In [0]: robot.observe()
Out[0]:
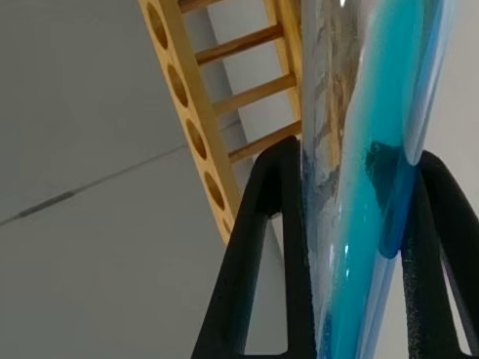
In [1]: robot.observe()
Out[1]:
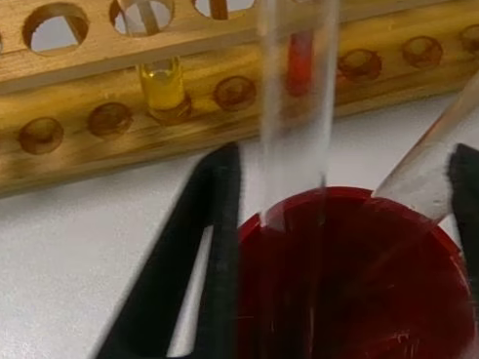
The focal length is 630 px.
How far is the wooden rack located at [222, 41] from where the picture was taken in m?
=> 0.222
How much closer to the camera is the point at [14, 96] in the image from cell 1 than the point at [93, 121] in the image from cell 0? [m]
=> 0.230
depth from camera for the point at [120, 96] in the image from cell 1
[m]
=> 0.298
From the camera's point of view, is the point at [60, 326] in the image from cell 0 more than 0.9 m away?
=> No.
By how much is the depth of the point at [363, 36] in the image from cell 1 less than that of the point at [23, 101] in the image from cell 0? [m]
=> 0.206
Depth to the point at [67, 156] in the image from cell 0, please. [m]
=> 0.533
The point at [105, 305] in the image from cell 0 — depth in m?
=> 0.585
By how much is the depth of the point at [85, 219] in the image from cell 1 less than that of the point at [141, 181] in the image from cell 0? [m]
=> 0.269
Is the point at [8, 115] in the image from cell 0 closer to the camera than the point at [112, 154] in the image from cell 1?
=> No.
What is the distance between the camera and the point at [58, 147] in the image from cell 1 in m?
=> 0.292
